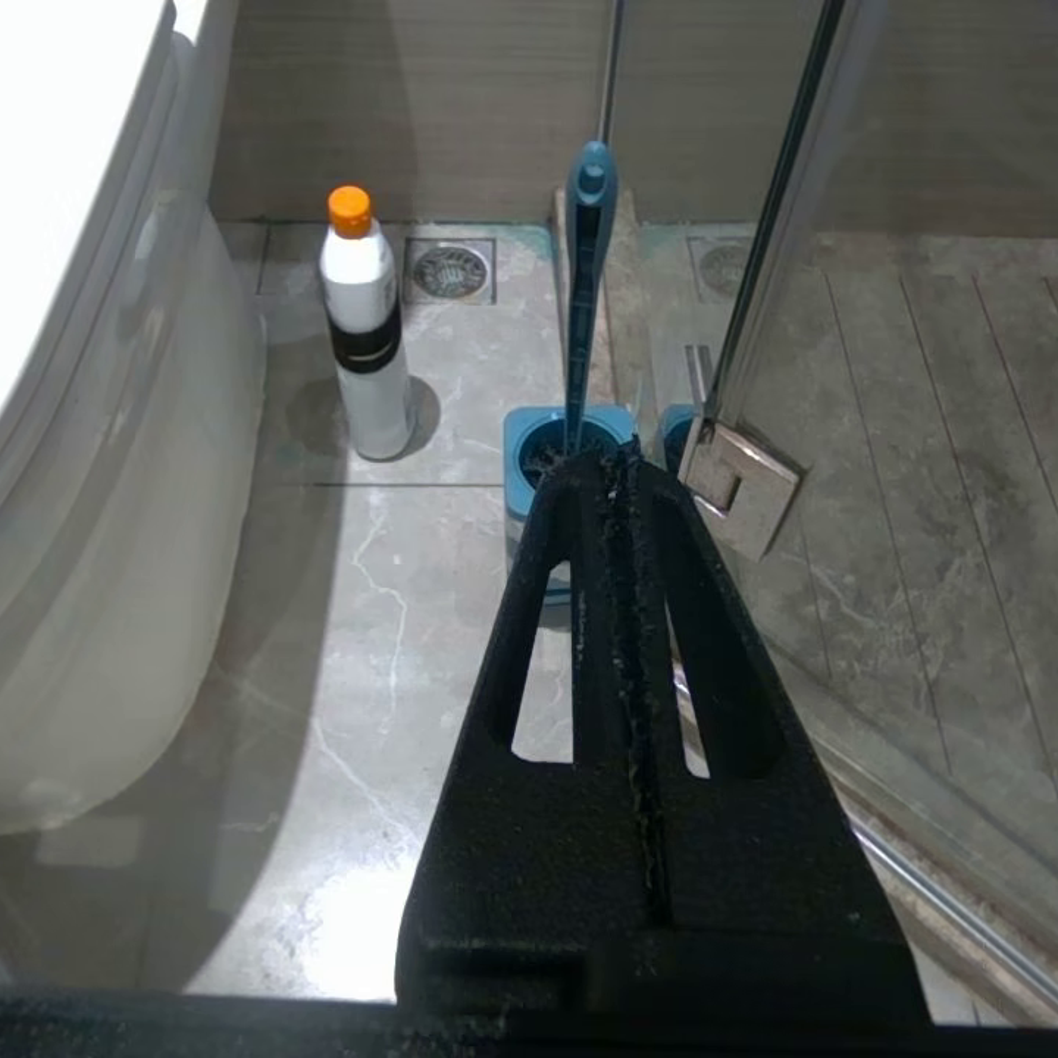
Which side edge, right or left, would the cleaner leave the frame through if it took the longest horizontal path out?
right
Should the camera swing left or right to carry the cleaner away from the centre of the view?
right
